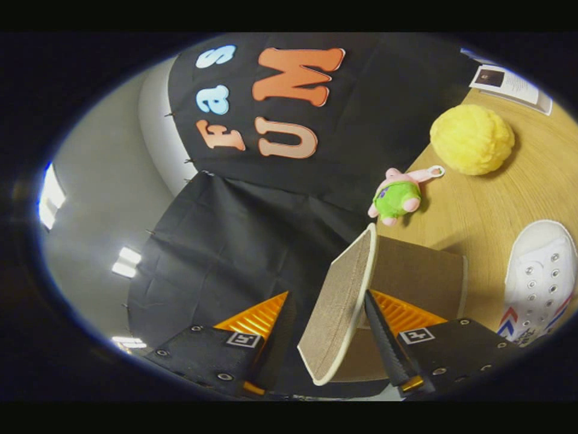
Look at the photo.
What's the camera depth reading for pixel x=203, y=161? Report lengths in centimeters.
110.7 centimeters, roughly.

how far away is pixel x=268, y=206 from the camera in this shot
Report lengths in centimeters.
The camera is 110.2 centimeters from pixel x=268, y=206.

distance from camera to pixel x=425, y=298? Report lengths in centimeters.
The camera is 17.3 centimeters from pixel x=425, y=298.

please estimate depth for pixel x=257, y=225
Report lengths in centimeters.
That's 104.1 centimeters.

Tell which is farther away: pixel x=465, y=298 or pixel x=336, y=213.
Pixel x=336, y=213 is further.

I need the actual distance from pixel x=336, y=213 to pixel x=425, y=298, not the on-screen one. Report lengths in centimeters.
Looks like 88.3 centimeters.

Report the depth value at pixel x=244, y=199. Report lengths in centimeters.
Close to 111.2 centimeters.

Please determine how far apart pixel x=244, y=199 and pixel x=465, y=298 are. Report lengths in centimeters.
approx 109.4 centimeters

